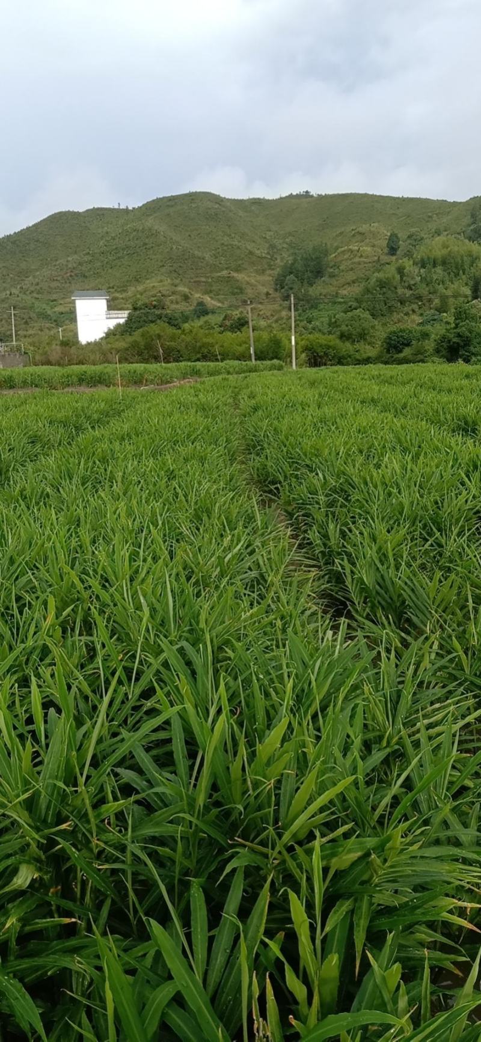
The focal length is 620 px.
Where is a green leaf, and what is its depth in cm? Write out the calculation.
Position in the image: (224, 934)
Opposite edges: (208, 996), (242, 866)
Apparent span = √((242 - 208)² + (996 - 866)²) = 134 px
Actual span ≈ 19.0 cm
Distance from the camera = focal length · actual span / apparent span = 620 · 19.0 / 134 = 87.9 cm
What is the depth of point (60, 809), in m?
0.92
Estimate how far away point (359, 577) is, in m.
1.23
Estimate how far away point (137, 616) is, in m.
1.08
